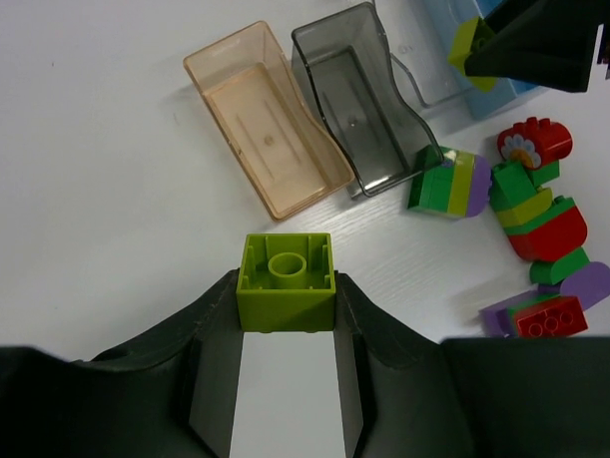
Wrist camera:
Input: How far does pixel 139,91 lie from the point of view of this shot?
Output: 384 millimeters, roughly.
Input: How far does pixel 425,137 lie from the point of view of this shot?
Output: 408 millimeters, roughly.
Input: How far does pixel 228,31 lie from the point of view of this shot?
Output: 396 millimeters, roughly.
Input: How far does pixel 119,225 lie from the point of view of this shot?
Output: 374 millimeters, roughly.
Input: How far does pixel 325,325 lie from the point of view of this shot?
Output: 134 millimeters, roughly.
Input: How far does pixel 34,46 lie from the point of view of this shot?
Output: 376 millimeters, roughly.
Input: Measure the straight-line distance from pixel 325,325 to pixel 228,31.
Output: 362 millimeters or so.
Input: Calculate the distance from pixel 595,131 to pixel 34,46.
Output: Roughly 591 millimeters in a straight line.
